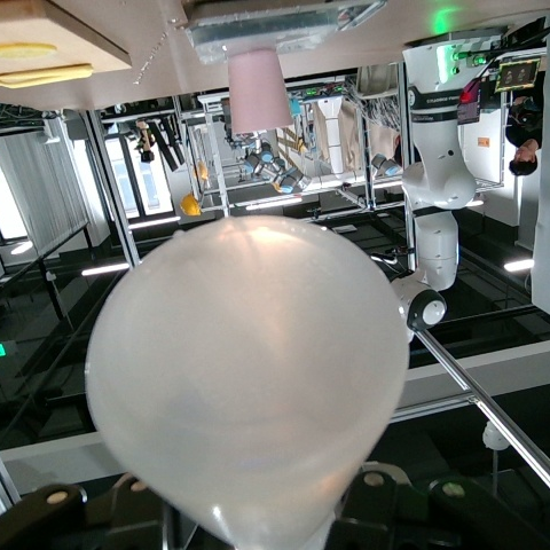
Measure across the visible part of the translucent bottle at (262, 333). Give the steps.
Actual span ~ 7.3 cm
Opposite edges: (171, 503), (320, 227)
Span in pixels = sqrt((320 - 171)**2 + (503 - 227)**2) = 314 px
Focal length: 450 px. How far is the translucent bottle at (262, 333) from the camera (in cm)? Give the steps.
Depth = focal length * actual span / span in pixels = 450 * 7.3 / 314 = 10.5 cm
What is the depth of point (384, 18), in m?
0.66
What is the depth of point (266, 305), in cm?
10.7
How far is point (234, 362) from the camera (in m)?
0.10
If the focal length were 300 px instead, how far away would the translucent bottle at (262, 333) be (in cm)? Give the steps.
Depth = focal length * actual span / span in pixels = 300 * 7.3 / 314 = 7.0 cm
